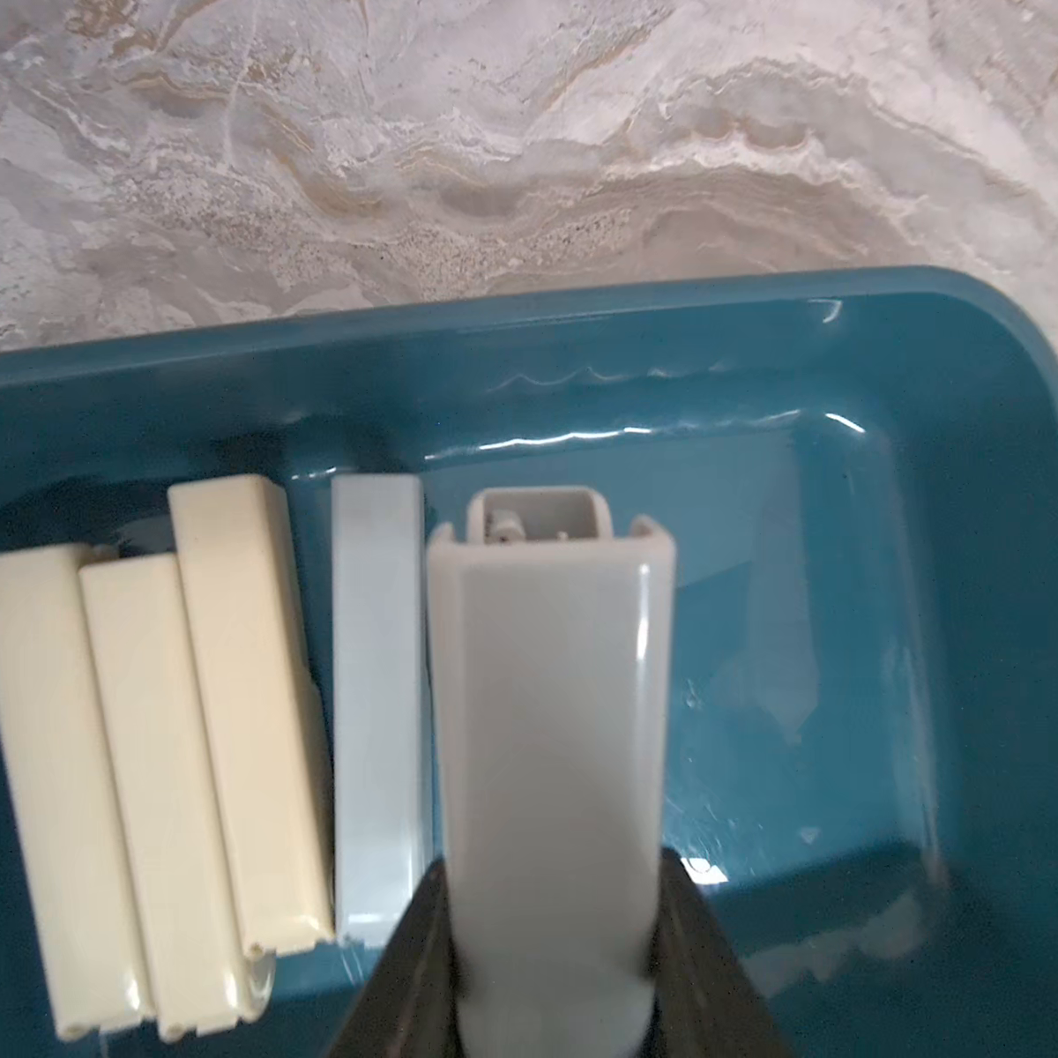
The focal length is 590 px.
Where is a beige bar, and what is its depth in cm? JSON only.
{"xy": [265, 729], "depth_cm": 17.6}
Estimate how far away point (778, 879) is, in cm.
23.3
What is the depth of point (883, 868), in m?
0.238
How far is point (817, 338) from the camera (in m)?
0.184
